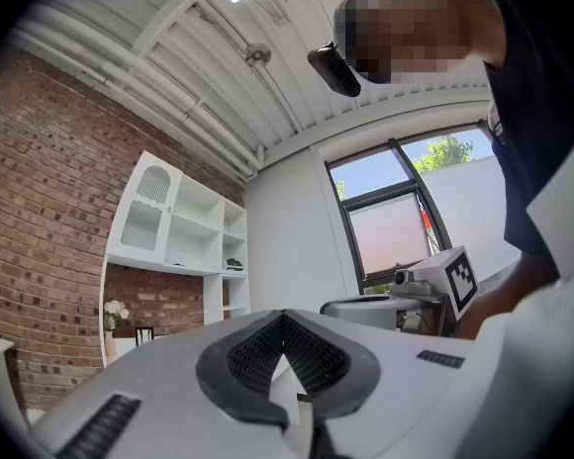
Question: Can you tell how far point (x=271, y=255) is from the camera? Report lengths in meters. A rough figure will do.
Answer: 1.55 m from the camera.

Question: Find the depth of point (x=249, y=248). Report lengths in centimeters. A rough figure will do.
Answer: I'd estimate 172 cm.

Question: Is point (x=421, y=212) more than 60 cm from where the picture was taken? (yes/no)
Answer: Yes

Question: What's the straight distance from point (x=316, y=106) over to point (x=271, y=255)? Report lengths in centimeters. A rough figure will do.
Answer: It's about 190 cm.

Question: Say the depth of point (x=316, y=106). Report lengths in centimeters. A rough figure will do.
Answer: I'd say 155 cm.

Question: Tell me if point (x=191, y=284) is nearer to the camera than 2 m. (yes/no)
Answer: Yes

